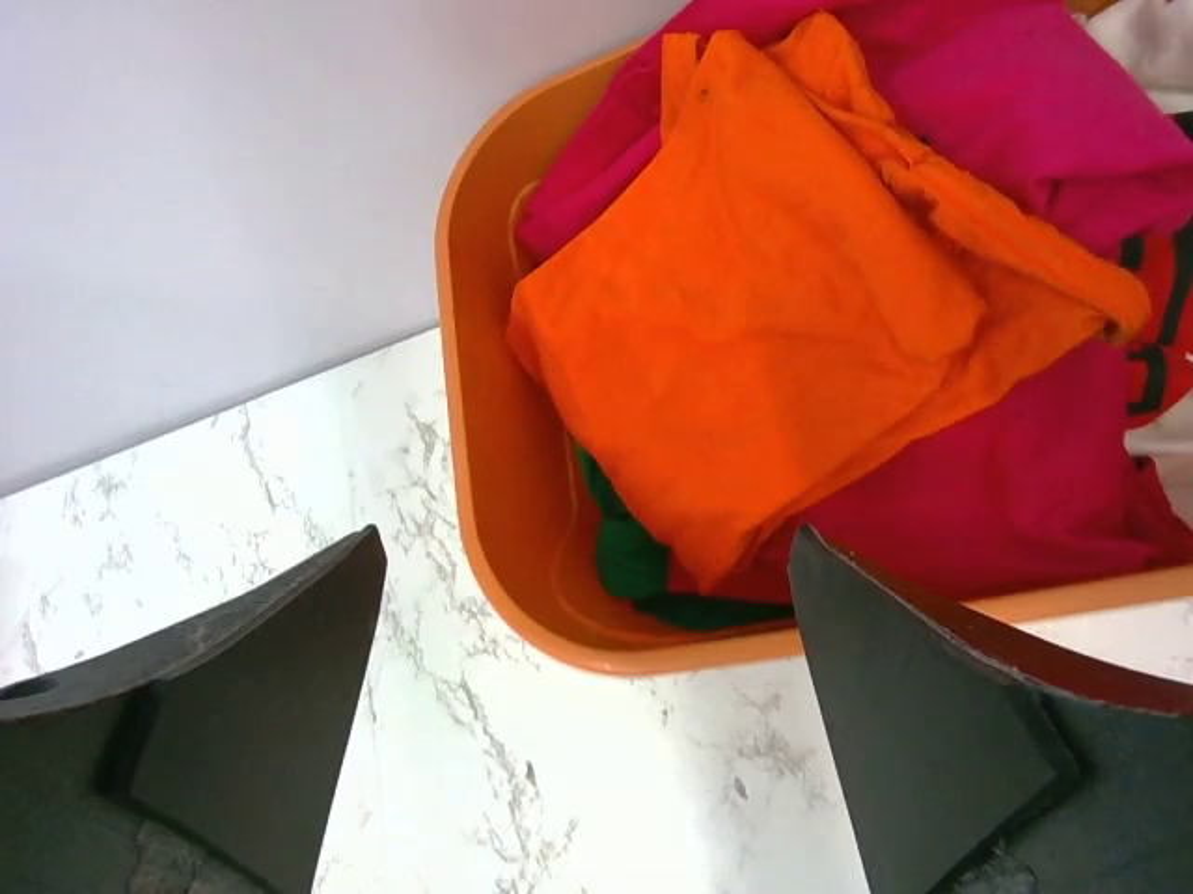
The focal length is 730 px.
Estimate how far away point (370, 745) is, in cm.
48.7
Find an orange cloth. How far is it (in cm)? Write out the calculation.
Pixel: (806, 293)
Endpoints: (573, 431), (938, 157)
Apparent size = √((938 - 573)² + (431 - 157)²) = 456 px
Actual size ≈ 18.5 cm
Depth = focal length × actual size / apparent size = 730 × 18.5 / 456 = 29.6 cm
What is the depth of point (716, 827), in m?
0.397
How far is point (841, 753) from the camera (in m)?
0.122
